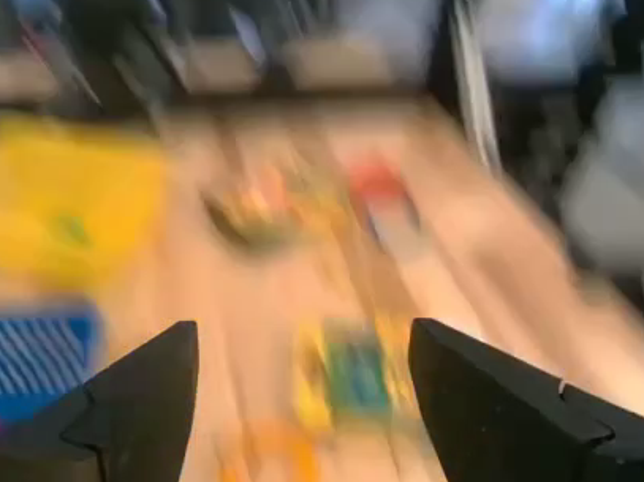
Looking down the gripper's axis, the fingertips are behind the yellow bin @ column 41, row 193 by 32.8 centimetres.
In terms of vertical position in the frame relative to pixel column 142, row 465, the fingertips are further up.
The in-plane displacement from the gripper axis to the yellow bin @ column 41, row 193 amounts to 20.0 centimetres left and 4.5 centimetres down.
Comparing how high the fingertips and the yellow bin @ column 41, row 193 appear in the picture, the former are lower.
